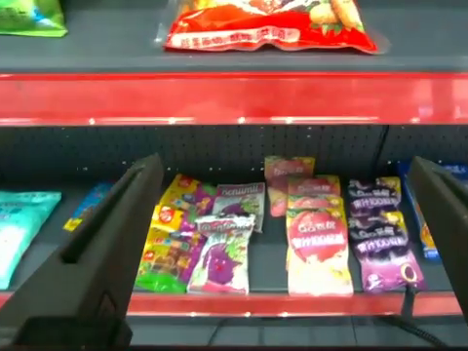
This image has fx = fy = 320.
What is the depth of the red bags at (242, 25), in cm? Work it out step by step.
True size: about 15.8 cm
Endpoints: (172, 24), (365, 27)
Size in the image = sqrt((365 - 172)^2 + (27 - 24)^2) = 193 px
Distance from the camera = focal length * true size / size in the image = 320 * 15.8 / 193 = 26.2 cm
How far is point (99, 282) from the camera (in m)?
0.08
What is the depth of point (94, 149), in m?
0.67
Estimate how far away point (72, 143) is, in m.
0.66
